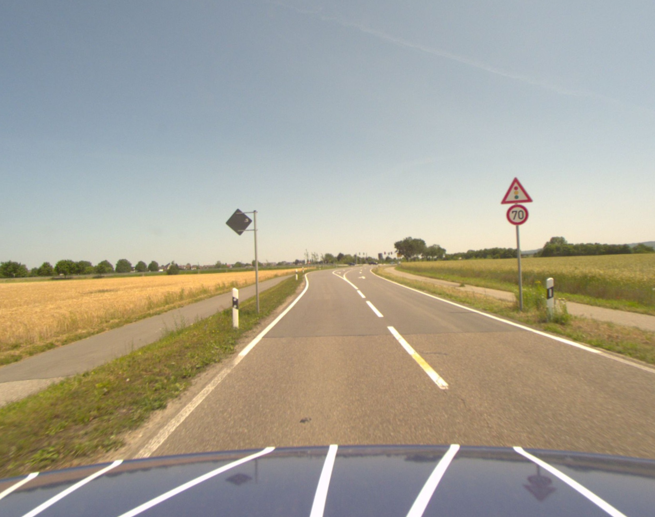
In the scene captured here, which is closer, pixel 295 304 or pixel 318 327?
pixel 318 327

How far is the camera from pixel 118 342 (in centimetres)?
1099

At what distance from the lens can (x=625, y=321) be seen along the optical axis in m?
10.5

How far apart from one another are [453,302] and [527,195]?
16.7 feet

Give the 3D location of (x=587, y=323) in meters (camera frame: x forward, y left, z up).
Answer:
(9.53, -7.03, -1.76)

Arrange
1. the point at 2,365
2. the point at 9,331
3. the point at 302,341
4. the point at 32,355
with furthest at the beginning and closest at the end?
the point at 9,331, the point at 32,355, the point at 2,365, the point at 302,341

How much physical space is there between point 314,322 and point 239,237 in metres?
3.50

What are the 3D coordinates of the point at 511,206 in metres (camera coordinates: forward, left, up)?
(9.90, -5.12, 1.45)

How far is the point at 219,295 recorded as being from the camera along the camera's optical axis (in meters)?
27.5

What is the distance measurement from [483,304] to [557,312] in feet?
15.3

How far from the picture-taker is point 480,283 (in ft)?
80.3

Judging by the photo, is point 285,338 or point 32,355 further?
point 32,355

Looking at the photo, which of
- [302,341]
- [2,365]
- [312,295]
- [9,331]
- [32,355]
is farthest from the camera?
[312,295]

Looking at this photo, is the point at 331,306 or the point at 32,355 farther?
the point at 331,306

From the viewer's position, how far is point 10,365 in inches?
344

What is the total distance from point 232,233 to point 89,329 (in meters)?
7.58

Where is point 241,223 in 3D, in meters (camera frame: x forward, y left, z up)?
(10.95, 2.61, 1.04)

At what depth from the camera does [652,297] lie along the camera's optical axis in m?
13.0

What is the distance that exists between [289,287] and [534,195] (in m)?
16.8

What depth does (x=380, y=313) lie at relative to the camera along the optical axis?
11.3 m

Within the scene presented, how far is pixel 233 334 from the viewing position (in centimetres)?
833

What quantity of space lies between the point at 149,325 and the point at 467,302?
488 inches

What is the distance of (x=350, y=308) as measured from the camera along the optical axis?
41.5ft
